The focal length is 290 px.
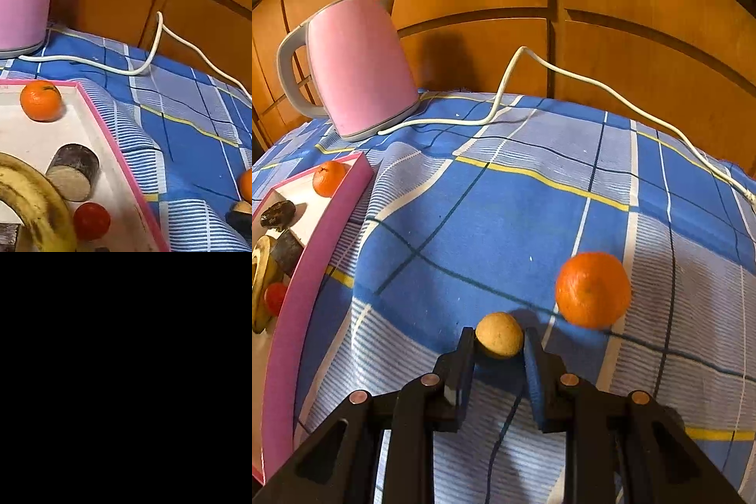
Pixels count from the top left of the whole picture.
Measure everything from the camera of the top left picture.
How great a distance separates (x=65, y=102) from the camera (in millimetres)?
306

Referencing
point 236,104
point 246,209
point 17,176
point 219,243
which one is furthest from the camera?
point 236,104

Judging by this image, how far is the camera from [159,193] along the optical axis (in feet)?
0.82

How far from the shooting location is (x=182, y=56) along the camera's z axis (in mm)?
575

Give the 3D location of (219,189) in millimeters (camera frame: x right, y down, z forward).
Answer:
(107, 66, 311)

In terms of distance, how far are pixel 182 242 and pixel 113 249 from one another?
0.06 metres

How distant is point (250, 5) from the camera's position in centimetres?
51.9

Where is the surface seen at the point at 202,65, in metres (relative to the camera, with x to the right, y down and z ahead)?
(0.161, -0.124, 0.576)

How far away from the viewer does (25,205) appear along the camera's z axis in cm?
17.3

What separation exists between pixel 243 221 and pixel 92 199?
0.475ft

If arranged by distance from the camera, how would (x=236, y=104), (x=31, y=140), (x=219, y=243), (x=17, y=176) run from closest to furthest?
(x=17, y=176) → (x=219, y=243) → (x=31, y=140) → (x=236, y=104)

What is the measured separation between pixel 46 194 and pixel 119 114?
0.14 meters

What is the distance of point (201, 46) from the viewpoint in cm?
57.2

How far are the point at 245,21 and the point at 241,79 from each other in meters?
0.13

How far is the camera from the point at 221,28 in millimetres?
551

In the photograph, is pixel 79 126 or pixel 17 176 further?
pixel 79 126

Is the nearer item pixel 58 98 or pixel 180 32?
pixel 58 98

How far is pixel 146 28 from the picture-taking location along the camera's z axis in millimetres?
549

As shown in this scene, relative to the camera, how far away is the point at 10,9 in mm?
319

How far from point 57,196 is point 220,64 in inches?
20.34

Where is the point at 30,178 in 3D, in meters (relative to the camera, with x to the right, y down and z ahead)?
(-0.063, 0.035, 0.184)

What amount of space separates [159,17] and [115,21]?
5.31 inches

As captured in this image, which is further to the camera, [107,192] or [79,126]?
[79,126]
